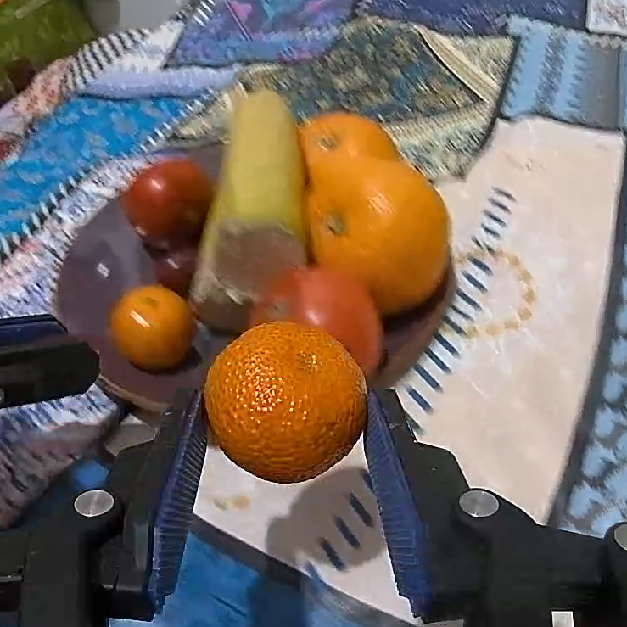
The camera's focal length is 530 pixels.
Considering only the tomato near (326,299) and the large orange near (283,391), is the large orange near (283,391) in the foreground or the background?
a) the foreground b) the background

a

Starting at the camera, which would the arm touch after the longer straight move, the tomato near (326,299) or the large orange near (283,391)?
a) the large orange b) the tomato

b

